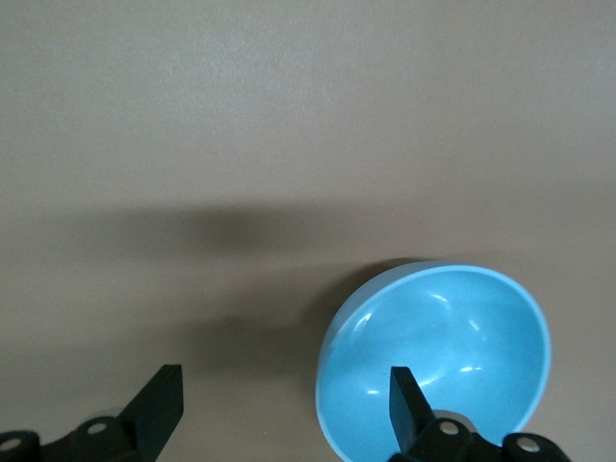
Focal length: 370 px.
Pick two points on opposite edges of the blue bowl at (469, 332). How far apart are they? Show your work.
True size ≈ 12.8 cm
Edges: (317, 373), (549, 340)
Apparent size = √((549 - 317)² + (373 - 340)²) = 234 px
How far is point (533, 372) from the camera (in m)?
0.214
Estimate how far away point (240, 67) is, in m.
0.194
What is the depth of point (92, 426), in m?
0.104
